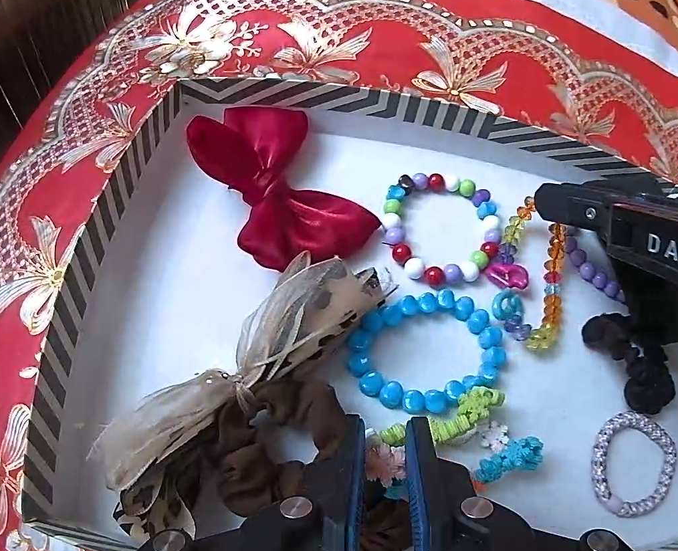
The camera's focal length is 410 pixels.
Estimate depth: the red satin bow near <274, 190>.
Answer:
Around 18.5 cm.
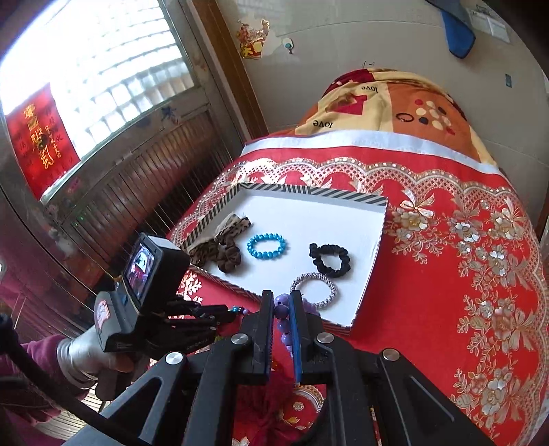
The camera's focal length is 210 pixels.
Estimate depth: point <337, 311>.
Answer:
Around 25.1 cm.
